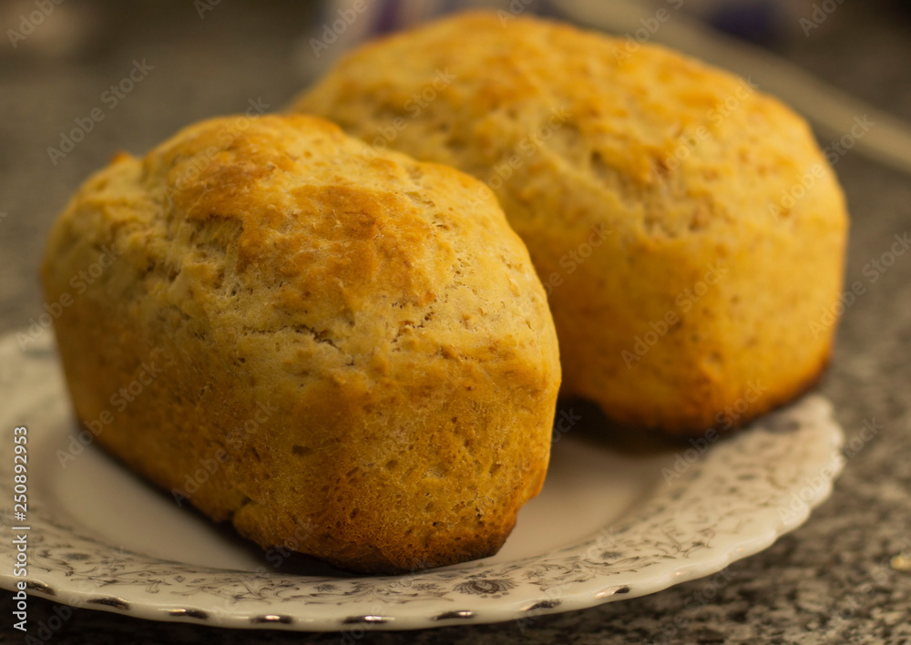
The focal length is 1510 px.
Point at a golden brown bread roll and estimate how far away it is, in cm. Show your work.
Pixel: (627, 204)
Endpoints: (394, 35), (827, 354)
Span in pixels = sqrt((827 - 394)^2 + (354 - 35)^2) = 538 px
Real span: about 11.5 cm
Distance from the camera = focal length * real span / span in pixels = 1510 * 11.5 / 538 = 32.3 cm
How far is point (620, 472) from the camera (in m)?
0.325
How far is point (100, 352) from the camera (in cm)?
30.7
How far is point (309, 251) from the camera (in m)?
0.266
